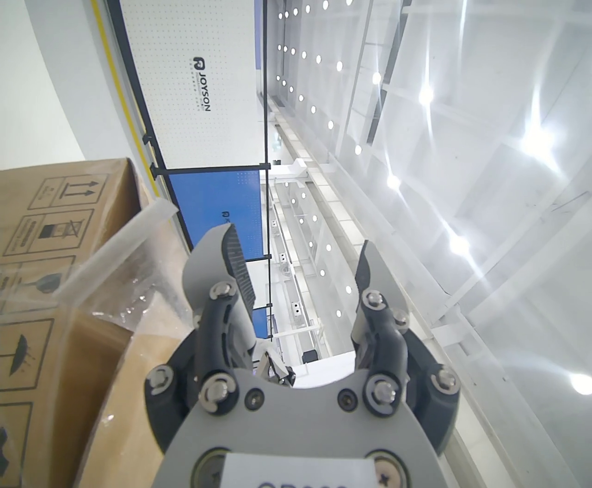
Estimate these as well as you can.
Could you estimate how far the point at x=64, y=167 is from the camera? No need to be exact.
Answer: ~16 centimeters
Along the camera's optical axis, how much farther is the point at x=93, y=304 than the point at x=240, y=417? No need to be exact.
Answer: ~6 centimeters
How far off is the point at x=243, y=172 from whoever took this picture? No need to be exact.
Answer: ~239 centimeters
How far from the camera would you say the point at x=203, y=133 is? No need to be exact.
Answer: ~204 centimeters
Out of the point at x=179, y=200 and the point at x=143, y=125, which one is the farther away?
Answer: The point at x=179, y=200
